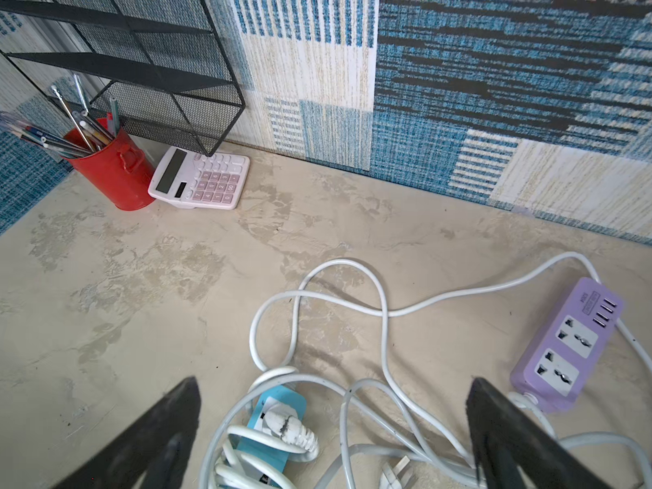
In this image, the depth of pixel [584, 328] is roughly 30.8 centimetres.
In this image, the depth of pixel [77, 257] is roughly 47.2 centimetres.
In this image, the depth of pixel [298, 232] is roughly 45.4 centimetres.
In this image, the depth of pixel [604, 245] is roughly 38.6 centimetres.
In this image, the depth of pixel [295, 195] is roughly 49.4 centimetres.
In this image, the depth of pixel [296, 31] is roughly 38.2 centimetres.
